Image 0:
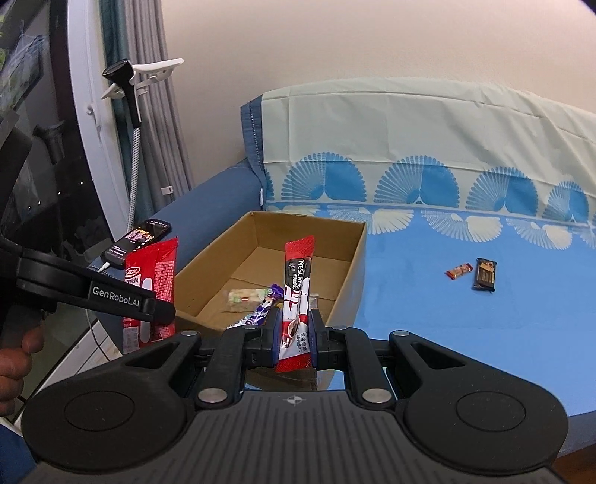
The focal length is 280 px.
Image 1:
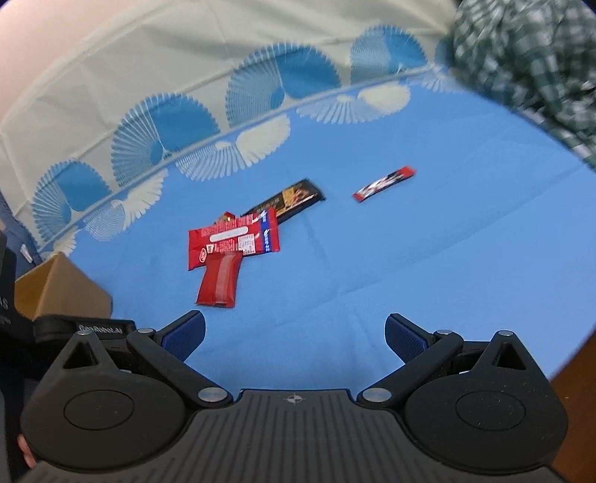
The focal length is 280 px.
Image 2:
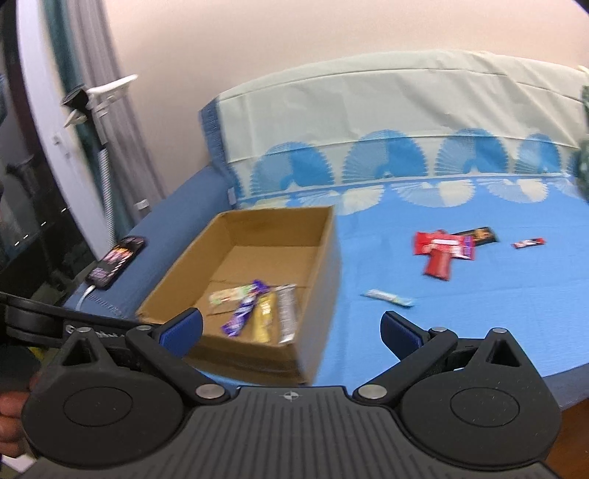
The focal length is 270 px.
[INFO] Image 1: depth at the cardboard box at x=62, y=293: 28.2 cm
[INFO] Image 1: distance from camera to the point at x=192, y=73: 48.4 cm
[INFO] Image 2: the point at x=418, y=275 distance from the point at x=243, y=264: 39.1 cm
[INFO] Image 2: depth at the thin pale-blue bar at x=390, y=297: 48.1 cm
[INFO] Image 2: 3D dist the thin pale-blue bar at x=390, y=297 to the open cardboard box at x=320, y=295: 15.3 cm
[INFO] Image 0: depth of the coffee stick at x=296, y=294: 14.8 cm
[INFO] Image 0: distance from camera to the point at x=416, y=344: 8.1 cm
